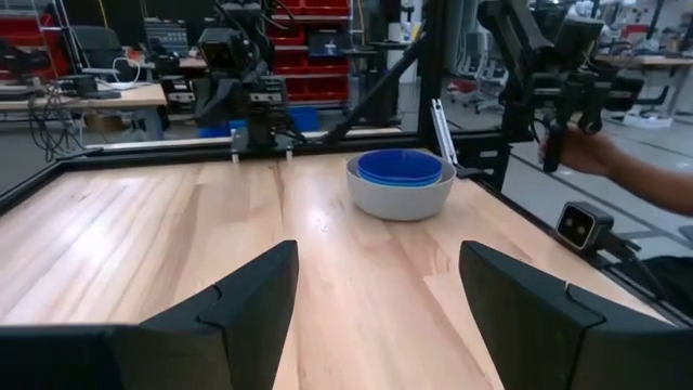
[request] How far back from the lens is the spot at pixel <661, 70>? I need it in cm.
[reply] Somewhere near 422.8 cm.
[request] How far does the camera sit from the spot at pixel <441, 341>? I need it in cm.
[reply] I'd say 29.4 cm.
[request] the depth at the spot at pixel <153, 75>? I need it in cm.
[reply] Roughly 257.8 cm.
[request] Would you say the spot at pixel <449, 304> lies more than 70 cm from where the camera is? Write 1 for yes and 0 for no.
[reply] 0
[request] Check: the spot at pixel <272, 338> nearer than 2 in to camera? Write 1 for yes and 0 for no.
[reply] 0
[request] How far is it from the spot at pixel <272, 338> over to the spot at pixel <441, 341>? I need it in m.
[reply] They're about 0.248 m apart.
